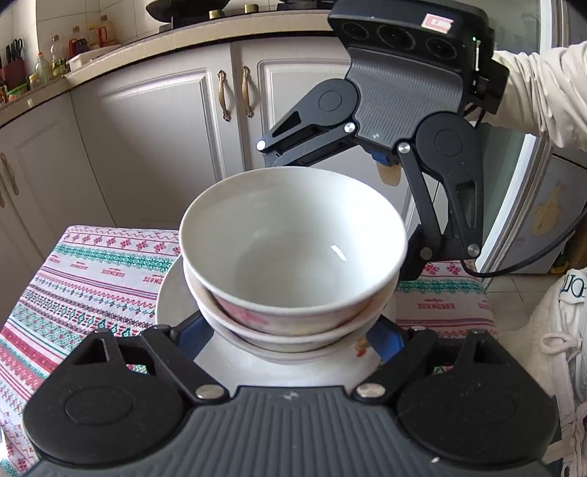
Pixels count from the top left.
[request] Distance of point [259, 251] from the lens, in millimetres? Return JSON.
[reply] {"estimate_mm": 166}
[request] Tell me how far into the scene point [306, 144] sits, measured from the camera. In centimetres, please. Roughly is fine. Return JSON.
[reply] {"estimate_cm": 17}
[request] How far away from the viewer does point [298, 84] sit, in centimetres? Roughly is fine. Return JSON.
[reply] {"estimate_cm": 59}
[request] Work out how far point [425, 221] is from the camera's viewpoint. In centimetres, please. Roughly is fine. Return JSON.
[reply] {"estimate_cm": 13}
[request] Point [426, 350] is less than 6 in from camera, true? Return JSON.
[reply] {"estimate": true}
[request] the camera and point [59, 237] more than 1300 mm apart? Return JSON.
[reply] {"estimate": false}
